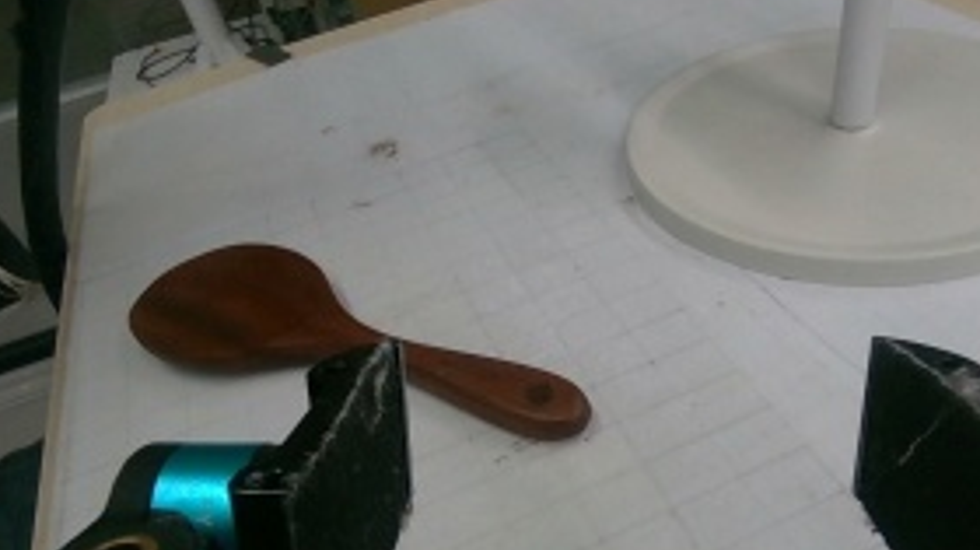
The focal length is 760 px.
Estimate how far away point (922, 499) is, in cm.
8.9
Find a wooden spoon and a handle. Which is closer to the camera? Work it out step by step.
Wooden spoon: pixel (239, 313), depth: about 32.4 cm
Handle: pixel (512, 394), depth: about 25.8 cm
Comparison: 25.8 < 32.4
Closer to the camera: handle
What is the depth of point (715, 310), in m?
0.292
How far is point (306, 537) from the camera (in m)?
0.071
